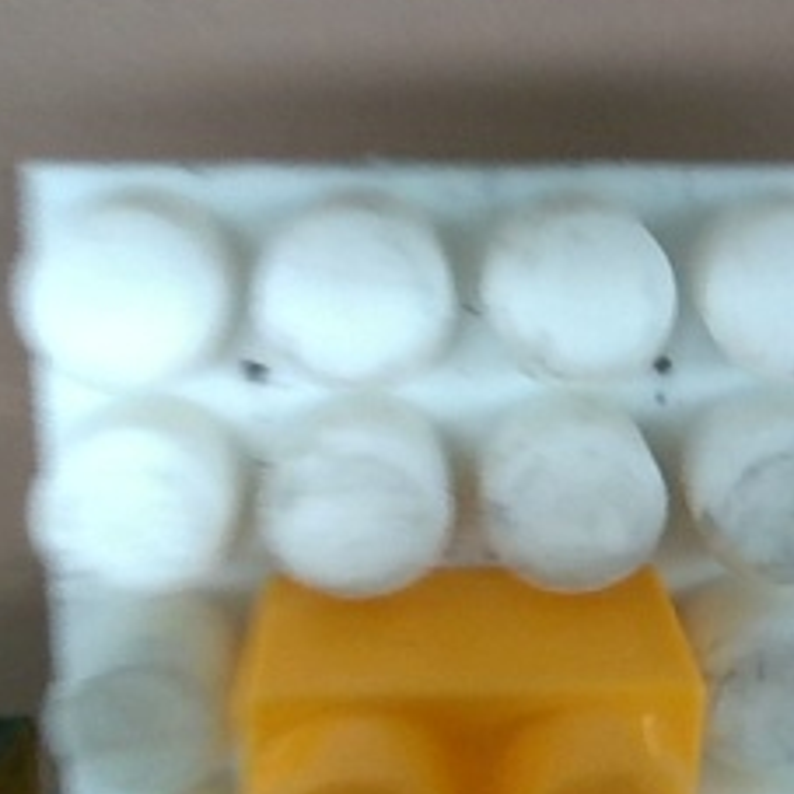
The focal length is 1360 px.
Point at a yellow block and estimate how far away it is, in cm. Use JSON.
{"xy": [459, 732], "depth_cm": 16.5}
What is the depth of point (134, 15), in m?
0.198
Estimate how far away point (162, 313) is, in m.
0.178
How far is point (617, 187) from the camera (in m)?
0.188
